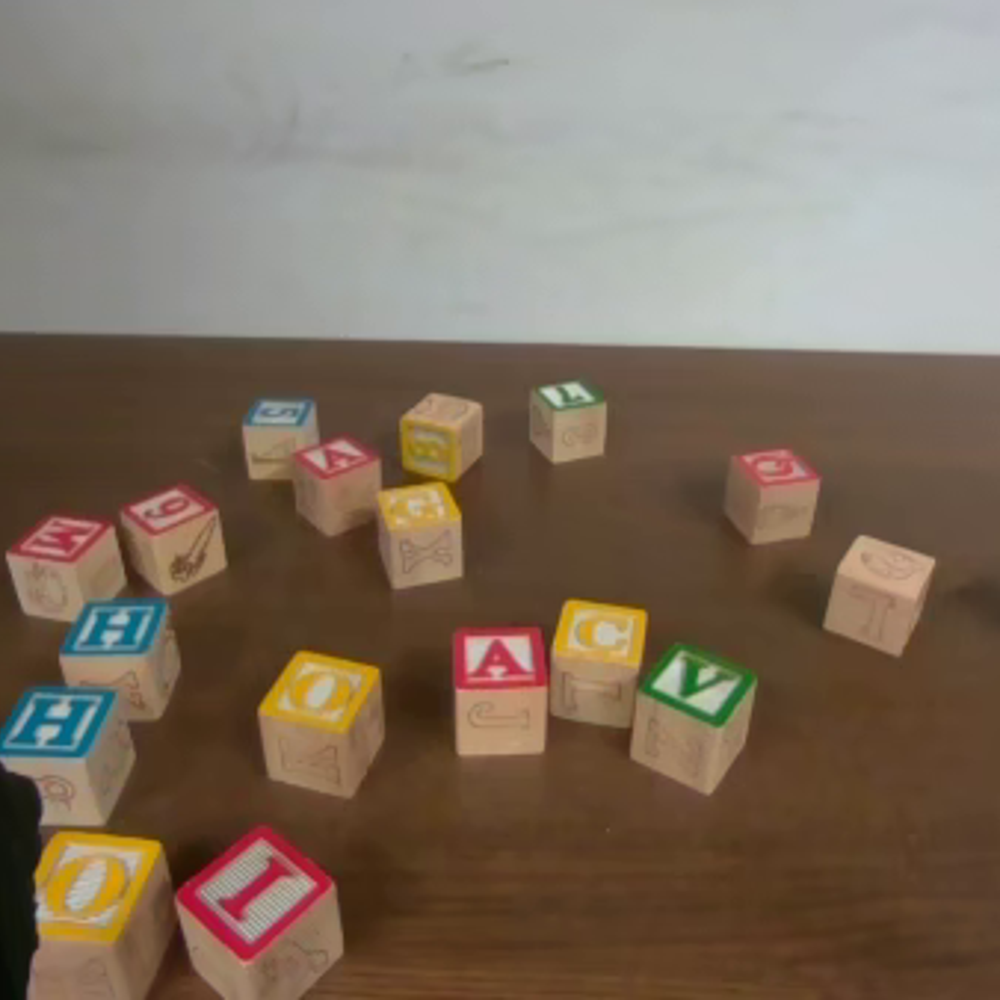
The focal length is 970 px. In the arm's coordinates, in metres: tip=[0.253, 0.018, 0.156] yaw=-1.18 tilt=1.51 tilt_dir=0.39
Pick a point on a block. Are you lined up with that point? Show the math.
Block: at (321, 708)
Going straight down, the gripper lands: below the picture
Offset right in the picture ≈ -0.057 m
Offset up in the picture ≈ 0.156 m
Picture right, in the arm's axes = (cos(yaw), sin(yaw)) = (cos(-1.18), sin(-1.18)) = (0.381, -0.925)
Picture up, in the arm's axes = (-sin(yaw), cos(yaw)) = (0.925, 0.381)
Move = offset right * picture right + offset up * picture up = -0.057 * (0.381, -0.925) + 0.156 * (0.925, 0.381) = (0.123, 0.112) m
Goal = tip + move = (0.253, 0.018) + (0.123, 0.112) = (0.376, 0.130) m
Distance to move = sqrt(0.123^2 + 0.112^2) = 0.166 m
Lined up (within 0.02 m)? 0.166 >= 0.02, so no
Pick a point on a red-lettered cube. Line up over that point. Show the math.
Red-lettered cube: at (66, 560)
Going straight down, the gripper lands: below the picture
Offset right in the picture ≈ -0.167 m
Offset up in the picture ≈ 0.232 m
Picture right, in the arm's axes = (cos(yaw), sin(yaw)) = (cos(-1.18), sin(-1.18)) = (0.381, -0.925)
Picture up, in the arm's axes = (-sin(yaw), cos(yaw)) = (0.925, 0.381)
Move = offset right * picture right + offset up * picture up = -0.167 * (0.381, -0.925) + 0.232 * (0.925, 0.381) = (0.151, 0.243) m
Goal = tip + move = (0.253, 0.018) + (0.151, 0.243) = (0.404, 0.261) m
Distance to move = sqrt(0.151^2 + 0.243^2) = 0.286 m
Lined up already (within 0.02 m)? 0.286 >= 0.02, so no
